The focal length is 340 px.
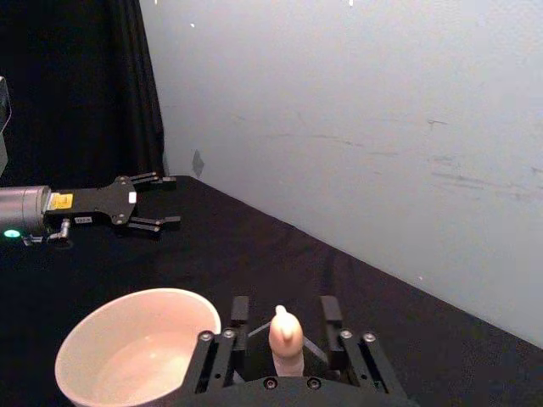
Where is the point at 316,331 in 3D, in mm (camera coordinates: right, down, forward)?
(53, 146, 380)

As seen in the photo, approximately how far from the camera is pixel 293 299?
0.432 m

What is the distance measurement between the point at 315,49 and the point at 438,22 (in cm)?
17.7

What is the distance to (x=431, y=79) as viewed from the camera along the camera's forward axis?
1.212ft

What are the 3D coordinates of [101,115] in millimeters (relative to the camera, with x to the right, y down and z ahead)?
(-474, -248, 934)

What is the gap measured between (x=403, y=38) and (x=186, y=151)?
0.654m

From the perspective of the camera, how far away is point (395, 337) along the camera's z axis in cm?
36.8

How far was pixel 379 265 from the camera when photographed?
497mm

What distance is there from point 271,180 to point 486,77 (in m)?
0.394

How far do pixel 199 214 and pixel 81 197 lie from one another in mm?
307

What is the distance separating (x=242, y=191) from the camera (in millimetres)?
742

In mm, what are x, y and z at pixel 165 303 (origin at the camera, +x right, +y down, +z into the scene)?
(-107, 102, 339)

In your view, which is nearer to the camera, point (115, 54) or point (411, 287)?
point (411, 287)

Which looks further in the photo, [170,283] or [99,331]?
[170,283]

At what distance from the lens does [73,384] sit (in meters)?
0.253

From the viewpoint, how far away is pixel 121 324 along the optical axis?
1.070 ft

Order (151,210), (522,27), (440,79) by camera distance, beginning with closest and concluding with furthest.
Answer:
1. (522,27)
2. (440,79)
3. (151,210)

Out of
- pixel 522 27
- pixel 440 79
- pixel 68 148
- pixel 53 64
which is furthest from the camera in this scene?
pixel 68 148

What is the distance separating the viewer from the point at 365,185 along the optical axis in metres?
0.480

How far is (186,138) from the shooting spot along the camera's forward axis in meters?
0.893

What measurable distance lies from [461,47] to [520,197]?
0.163 metres

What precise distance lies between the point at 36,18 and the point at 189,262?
73.6 cm

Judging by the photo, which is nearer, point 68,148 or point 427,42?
point 427,42
